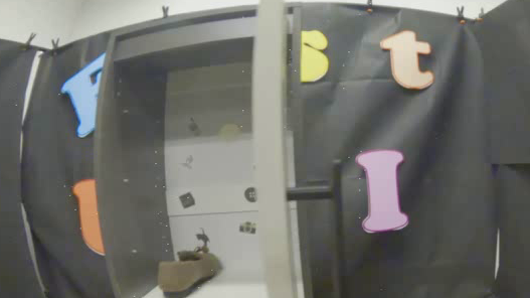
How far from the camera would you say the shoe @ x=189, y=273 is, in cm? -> Depth: 62.2 cm.
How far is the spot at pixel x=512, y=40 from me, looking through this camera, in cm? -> It's 86.3 cm away.
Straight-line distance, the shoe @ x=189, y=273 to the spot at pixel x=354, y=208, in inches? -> approx 24.0 in
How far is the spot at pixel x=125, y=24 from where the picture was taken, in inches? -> Roughly 50.2 in from the viewpoint.
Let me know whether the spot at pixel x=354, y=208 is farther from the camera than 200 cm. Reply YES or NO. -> NO
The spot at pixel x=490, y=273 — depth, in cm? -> Somewhere near 91.6 cm.
